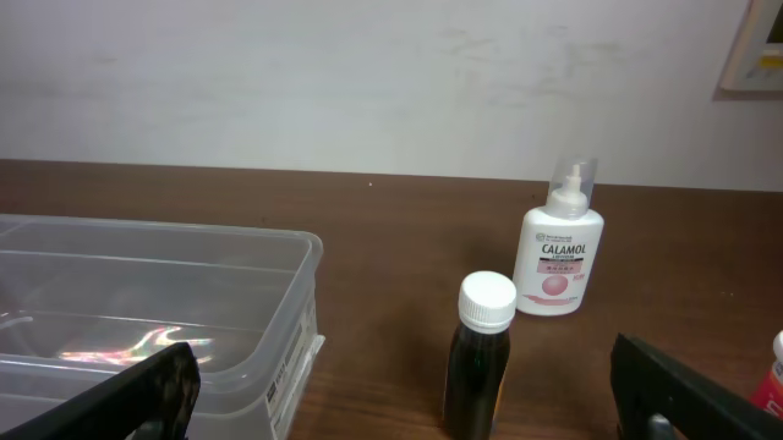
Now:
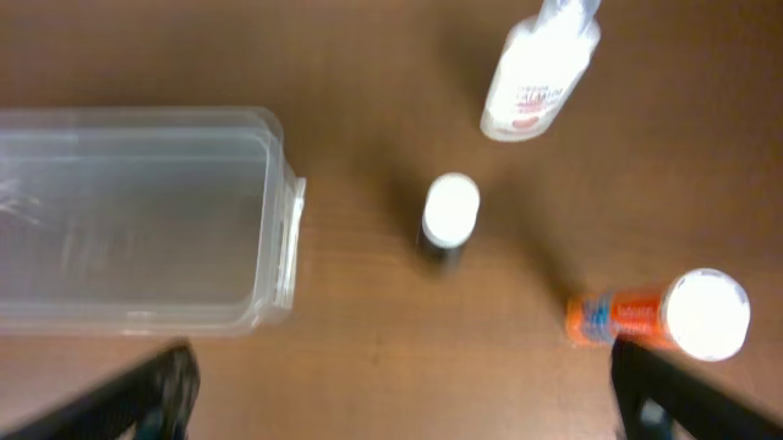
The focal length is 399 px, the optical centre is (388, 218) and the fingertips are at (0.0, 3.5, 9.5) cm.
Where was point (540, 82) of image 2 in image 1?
[562, 232]
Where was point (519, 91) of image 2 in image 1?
[544, 242]
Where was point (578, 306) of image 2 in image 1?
out of view
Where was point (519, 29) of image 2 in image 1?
[533, 210]
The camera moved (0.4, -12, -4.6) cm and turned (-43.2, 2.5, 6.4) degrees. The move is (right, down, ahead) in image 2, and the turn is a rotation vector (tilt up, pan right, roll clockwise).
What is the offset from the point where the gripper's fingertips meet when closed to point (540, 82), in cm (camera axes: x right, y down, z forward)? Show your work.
Same point in image 1: (562, 232)
Lens distortion: small
With the camera's turn undone = (562, 232) rotated by (43.2, -2.5, -6.4) degrees = (577, -157)
Parallax in y = -157 - 82 = -239 px
Pixels from centre = -157 - 218 = -375 px
Depth = (focal length * move down - pixels from centre * move ahead) / parallax = (399 * (-12) - (-375) * (-4.6)) / (-239) = (-4788 - 1725) / (-239) = -6513 / (-239) = 27.3 cm
Right of the camera ≈ 10.5 cm
Down from the camera ≈ -9.4 cm
From the fingertips = (right, down, depth) - fingertips = (10.5, -9.4, 27.3) - (0.0, 3.5, 9.5) = (10.5, -12.9, 17.8) cm
Is that point where the fingertips would close? no
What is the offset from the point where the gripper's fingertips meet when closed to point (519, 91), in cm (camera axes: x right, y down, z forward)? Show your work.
Same point in image 1: (544, 242)
Lens distortion: small
With the camera's turn undone = (544, 242) rotated by (43.2, -2.5, -6.4) degrees = (551, -136)
Parallax in y = -136 - 91 = -227 px
Pixels from centre = -136 - 218 = -354 px
Depth = (focal length * move down - pixels from centre * move ahead) / parallax = (399 * (-12) - (-354) * (-4.6)) / (-227) = (-4788 - 1628.4) / (-227) = -6416.4 / (-227) = 28.3 cm
Right of the camera = (x - centre x) * depth / focal length = (519 - 388) * 28.3 / 399 = 9.3 cm
Down from the camera = (y - centre y) * depth / focal length = (91 - 218) * 28.3 / 399 = -9.0 cm
From the fingertips = (right, down, depth) - fingertips = (9.3, -9.0, 28.3) - (0.0, 3.5, 9.5) = (9.3, -12.5, 18.8) cm
Is that point where the fingertips would close? no
